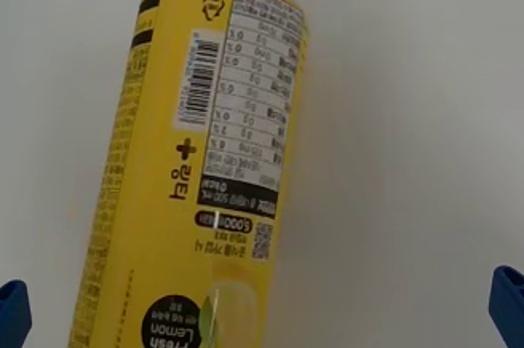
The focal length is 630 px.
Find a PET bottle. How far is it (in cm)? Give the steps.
Position in the image: (182, 238)
Opposite edges: (79, 284), (265, 320)
Size in the image = √((265 − 79)² + (320 − 284)²) = 189 px
True size ≈ 6.1 cm
Distance from the camera = focal length × true size / size in the image = 630 × 6.1 / 189 = 20.3 cm
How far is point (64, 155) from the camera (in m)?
0.278
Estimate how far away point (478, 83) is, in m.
0.240
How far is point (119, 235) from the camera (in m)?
0.195
